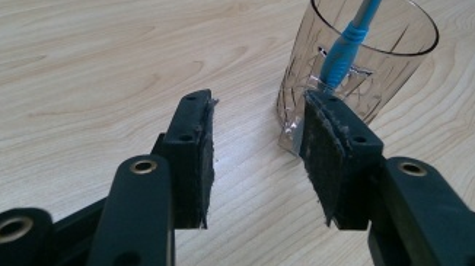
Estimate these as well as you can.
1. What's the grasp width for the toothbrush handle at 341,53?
The estimated width of the toothbrush handle at 341,53 is 11 millimetres.
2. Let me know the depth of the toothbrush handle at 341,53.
The toothbrush handle at 341,53 lies at roughly 144 millimetres from the camera.
